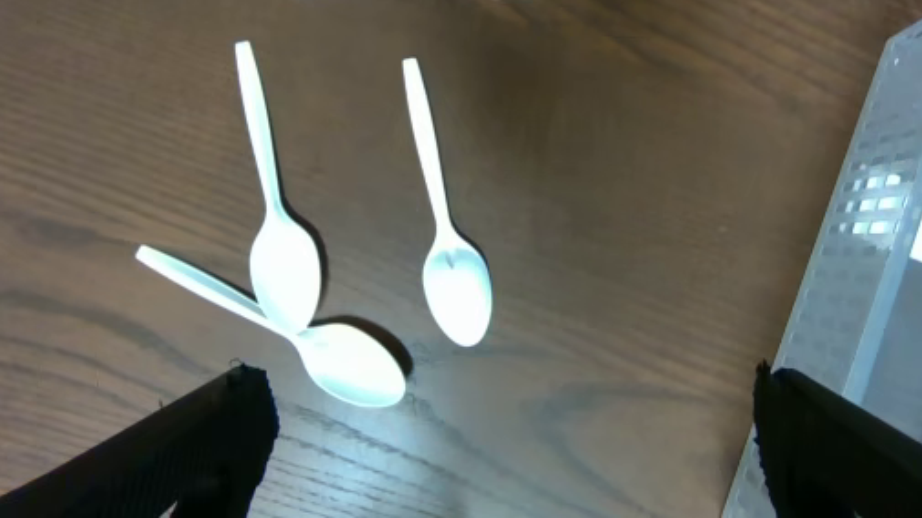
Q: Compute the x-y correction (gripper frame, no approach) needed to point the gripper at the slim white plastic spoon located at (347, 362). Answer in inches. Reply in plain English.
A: Shift 3.5 inches left and 6.2 inches down.
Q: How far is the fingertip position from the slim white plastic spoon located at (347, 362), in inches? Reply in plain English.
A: I estimate 10.1 inches.
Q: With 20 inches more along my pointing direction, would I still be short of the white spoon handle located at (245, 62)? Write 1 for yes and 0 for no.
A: 0
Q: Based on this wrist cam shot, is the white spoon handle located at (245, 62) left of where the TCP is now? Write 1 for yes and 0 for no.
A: 1
